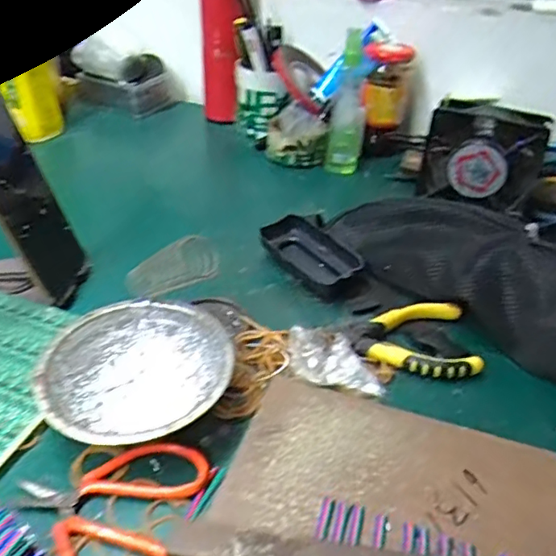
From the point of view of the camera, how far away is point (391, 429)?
0.375 m

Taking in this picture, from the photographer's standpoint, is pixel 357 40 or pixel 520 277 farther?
pixel 357 40

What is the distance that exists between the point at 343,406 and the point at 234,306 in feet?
0.451

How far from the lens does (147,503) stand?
333 millimetres

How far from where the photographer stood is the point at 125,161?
906 mm

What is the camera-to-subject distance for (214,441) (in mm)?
369

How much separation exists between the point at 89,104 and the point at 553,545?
0.831 m

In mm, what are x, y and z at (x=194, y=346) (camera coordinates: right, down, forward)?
(-63, 51, 415)

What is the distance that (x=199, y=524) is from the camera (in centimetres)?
31.9

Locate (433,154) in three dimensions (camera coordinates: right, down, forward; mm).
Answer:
(177, -141, 629)

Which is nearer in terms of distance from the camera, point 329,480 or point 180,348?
point 329,480

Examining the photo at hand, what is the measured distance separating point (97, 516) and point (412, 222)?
34.2cm

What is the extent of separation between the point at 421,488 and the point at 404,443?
0.034 metres

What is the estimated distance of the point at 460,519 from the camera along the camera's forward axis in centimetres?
32.5

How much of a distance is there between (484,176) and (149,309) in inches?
14.79

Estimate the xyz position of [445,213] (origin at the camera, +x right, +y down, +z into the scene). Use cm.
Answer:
(14.7, -5.6, 48.3)

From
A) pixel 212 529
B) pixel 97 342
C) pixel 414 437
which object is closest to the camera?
pixel 212 529

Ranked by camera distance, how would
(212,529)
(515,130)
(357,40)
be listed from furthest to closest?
(357,40)
(515,130)
(212,529)

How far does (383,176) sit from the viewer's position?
715mm

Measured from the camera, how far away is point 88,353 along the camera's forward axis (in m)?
0.403

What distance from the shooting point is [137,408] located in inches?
15.20

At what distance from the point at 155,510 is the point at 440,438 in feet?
0.618

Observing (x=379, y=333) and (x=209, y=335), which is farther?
(x=379, y=333)
